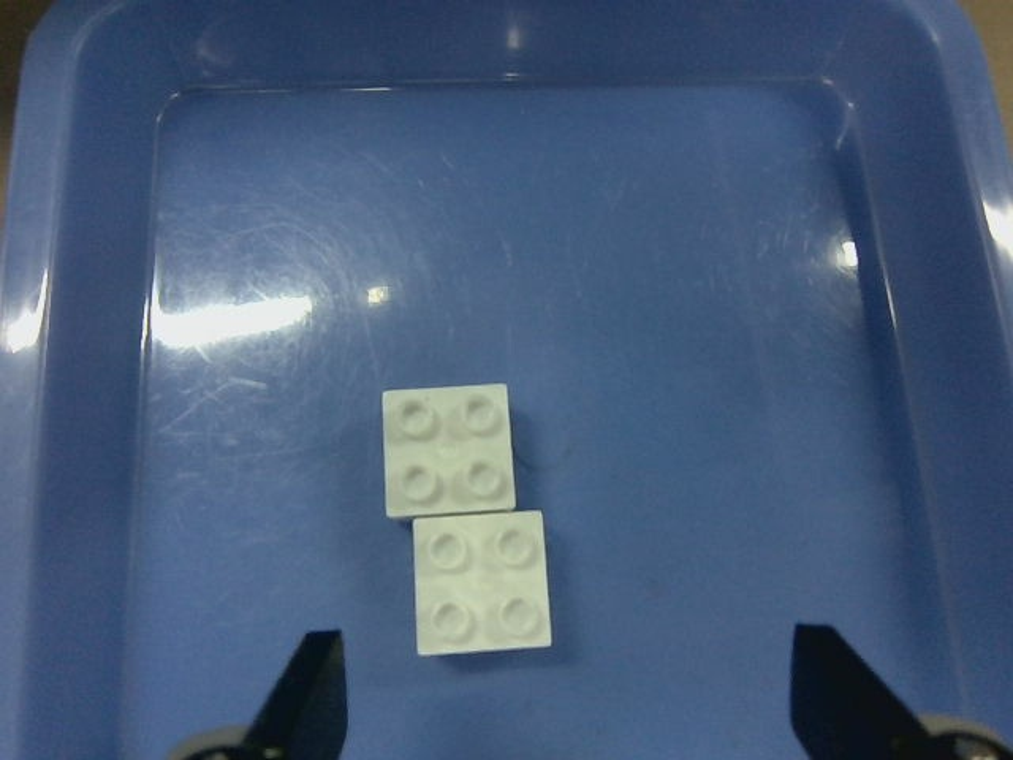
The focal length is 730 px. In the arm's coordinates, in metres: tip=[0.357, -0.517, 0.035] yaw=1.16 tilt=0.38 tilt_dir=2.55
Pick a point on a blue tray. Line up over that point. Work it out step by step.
Blue tray: pixel (713, 225)
Going straight down, the gripper lands at: (549, 640)
Offset right in the picture ≈ 0.052 m
Offset up in the picture ≈ 0.118 m
Picture right, in the arm's axes = (cos(yaw), sin(yaw)) = (cos(1.16), sin(1.16)) = (0.399, 0.917)
Picture up, in the arm's axes = (-sin(yaw), cos(yaw)) = (-0.917, 0.399)
Move = offset right * picture right + offset up * picture up = 0.052 * (0.399, 0.917) + 0.118 * (-0.917, 0.399) = (-0.087, 0.095) m
Goal = tip + move = (0.357, -0.517) + (-0.087, 0.095) = (0.270, -0.422) m
Length of the move = sqrt((-0.087)^2 + 0.095^2) = 0.129 m
Lined up to begin with (within 0.02 m)? 0.129 >= 0.02, so no
